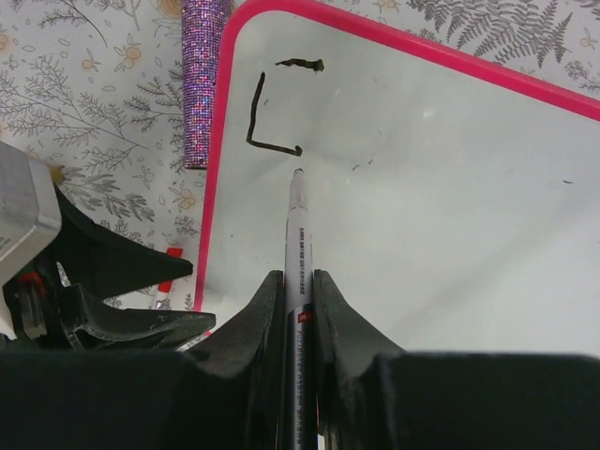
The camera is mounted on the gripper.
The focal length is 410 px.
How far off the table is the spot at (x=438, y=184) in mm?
185 millimeters.

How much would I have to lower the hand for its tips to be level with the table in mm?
225 millimeters.

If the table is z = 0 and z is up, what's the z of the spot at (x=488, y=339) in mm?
107 millimeters.

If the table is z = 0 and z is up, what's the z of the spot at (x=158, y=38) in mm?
0 millimeters.

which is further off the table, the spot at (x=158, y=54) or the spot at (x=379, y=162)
The spot at (x=379, y=162).

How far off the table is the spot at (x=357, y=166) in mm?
182 millimeters.

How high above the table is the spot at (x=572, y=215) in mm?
189 millimeters.

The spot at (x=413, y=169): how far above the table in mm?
188 millimeters.

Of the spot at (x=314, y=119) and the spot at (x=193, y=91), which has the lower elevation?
The spot at (x=193, y=91).

